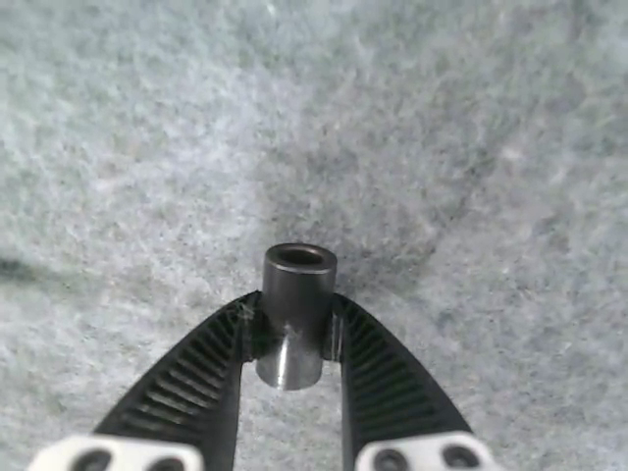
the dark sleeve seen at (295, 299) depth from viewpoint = 11 cm
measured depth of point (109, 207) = 12 cm
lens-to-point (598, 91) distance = 11 cm
